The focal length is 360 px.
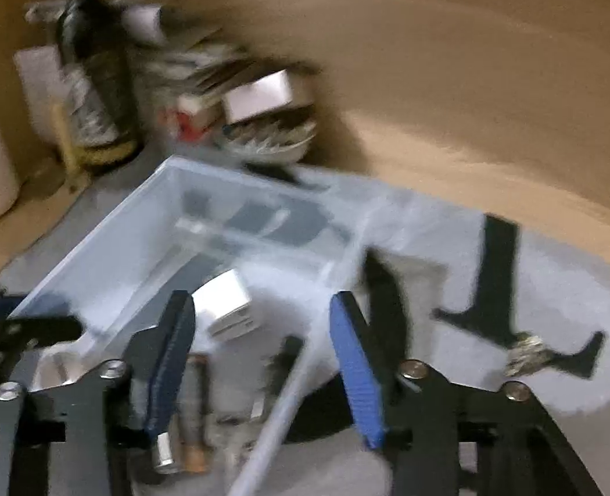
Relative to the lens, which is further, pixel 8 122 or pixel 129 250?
pixel 8 122

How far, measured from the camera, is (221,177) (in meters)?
0.25

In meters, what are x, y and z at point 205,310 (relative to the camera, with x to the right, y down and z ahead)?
(-0.061, 0.040, 0.216)

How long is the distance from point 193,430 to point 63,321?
0.10 m

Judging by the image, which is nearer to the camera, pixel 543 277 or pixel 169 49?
pixel 543 277

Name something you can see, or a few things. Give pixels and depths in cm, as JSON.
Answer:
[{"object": "small metal ornament", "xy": [526, 349], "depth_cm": 21.4}]

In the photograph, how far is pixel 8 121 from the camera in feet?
1.05

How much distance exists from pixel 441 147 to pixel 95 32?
1.216ft

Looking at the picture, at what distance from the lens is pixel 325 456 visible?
0.610 ft

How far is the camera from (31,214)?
0.32m

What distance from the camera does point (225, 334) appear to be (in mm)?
225

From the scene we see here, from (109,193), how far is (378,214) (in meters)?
0.27

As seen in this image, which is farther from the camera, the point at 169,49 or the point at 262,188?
the point at 169,49

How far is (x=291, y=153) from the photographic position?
0.35m

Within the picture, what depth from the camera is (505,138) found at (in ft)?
1.07

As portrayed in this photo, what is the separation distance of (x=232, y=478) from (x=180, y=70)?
338 mm

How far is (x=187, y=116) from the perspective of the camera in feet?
1.12

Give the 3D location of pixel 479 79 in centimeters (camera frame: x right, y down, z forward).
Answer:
(18.1, -16.1, 30.0)
